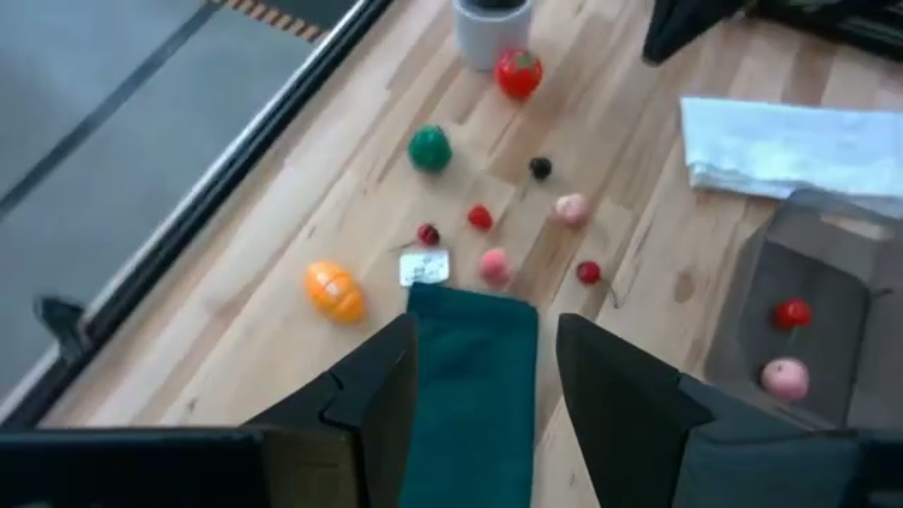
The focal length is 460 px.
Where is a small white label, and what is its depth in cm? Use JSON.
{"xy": [421, 263], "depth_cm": 46.9}
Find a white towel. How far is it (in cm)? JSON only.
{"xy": [766, 148], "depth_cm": 50.5}
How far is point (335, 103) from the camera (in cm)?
55.4
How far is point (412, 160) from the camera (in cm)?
49.3
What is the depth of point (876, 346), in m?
0.42
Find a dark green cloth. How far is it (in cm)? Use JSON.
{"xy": [471, 439], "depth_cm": 39.3}
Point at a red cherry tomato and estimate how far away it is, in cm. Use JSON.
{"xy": [518, 69], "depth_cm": 51.3}
